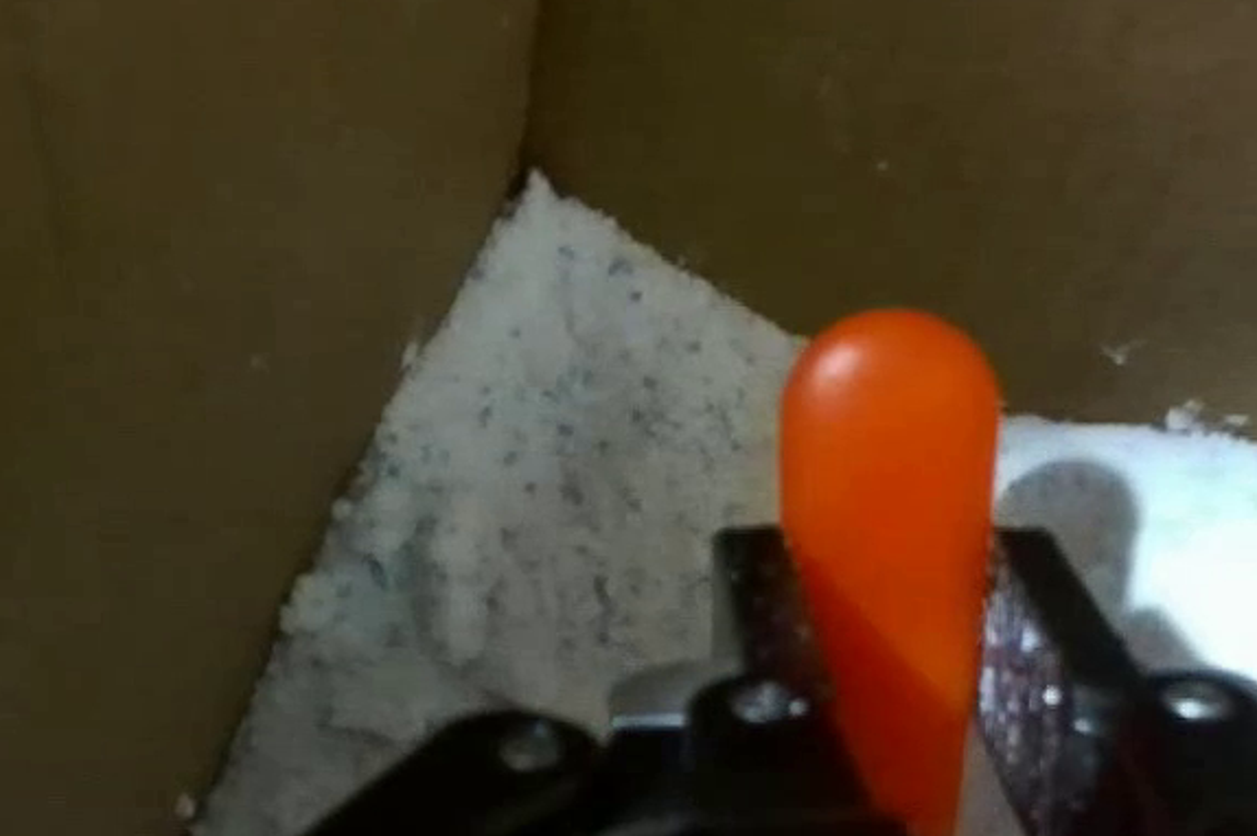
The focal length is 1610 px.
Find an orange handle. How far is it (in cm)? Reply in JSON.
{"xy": [888, 436], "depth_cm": 15.3}
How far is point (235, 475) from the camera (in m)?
0.155
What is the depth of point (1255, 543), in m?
0.202
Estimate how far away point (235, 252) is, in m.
0.136
